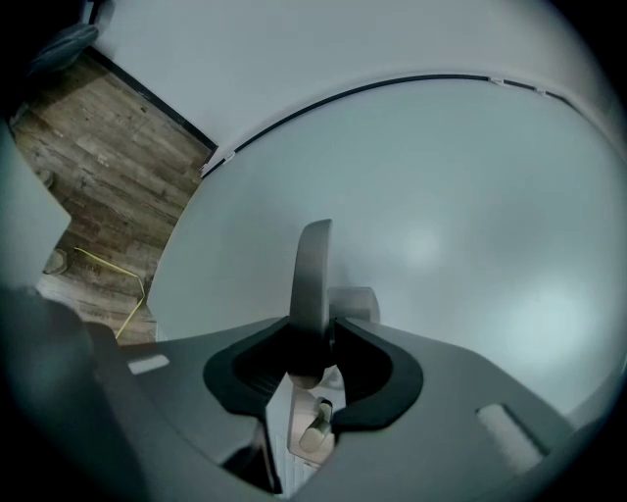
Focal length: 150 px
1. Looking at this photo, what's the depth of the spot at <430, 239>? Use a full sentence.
The estimated depth of the spot at <430, 239> from the camera is 173 mm.
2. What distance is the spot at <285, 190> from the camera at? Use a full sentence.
The estimated depth of the spot at <285, 190> from the camera is 339 mm.
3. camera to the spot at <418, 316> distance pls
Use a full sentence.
The spot at <418, 316> is at a depth of 150 mm.
